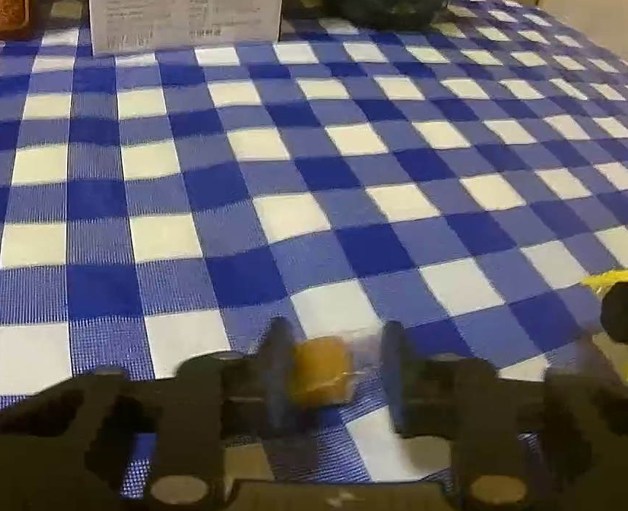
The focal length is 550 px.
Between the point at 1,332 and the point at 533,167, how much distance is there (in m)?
0.277

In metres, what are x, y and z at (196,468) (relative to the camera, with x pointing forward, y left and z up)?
(0.069, 0.016, -0.029)

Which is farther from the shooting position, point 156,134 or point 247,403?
point 156,134

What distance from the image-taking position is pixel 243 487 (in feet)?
0.213

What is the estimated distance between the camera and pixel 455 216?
0.247 m

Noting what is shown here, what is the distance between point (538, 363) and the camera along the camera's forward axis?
188 mm

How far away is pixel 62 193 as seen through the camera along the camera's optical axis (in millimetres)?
219

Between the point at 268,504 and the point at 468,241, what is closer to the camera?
the point at 268,504

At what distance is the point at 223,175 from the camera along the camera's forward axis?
24.6 cm

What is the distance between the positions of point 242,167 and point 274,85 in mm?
90

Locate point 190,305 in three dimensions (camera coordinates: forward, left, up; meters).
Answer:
(0.189, 0.044, -0.018)

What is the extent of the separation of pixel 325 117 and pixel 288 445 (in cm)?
19.3

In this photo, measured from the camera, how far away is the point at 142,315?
0.183 meters

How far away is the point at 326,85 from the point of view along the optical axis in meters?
0.324

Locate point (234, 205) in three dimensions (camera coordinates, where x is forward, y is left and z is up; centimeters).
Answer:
(23.1, 3.4, 2.1)

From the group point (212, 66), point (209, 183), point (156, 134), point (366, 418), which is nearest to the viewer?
point (366, 418)

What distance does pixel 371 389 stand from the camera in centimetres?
17.4

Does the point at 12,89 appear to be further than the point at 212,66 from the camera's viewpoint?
No

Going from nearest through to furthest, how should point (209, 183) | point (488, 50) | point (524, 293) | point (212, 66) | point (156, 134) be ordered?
1. point (524, 293)
2. point (209, 183)
3. point (156, 134)
4. point (212, 66)
5. point (488, 50)

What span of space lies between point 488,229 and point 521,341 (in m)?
0.066

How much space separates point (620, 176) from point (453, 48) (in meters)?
0.180

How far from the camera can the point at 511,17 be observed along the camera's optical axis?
520 mm

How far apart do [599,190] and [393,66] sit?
0.165m
